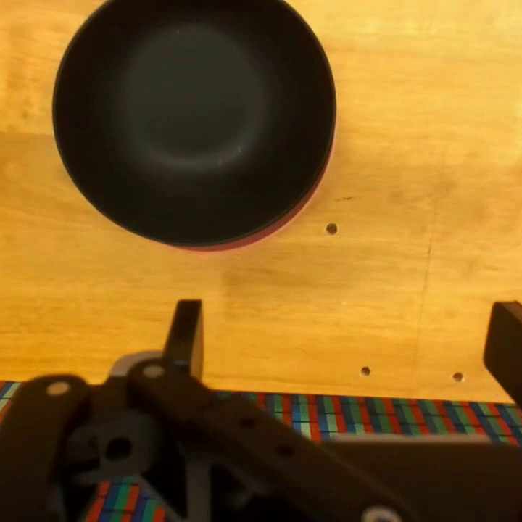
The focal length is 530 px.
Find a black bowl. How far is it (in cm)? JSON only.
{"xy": [196, 96], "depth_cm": 39.7}
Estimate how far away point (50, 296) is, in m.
0.457
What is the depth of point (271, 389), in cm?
47.9
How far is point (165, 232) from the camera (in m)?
0.373
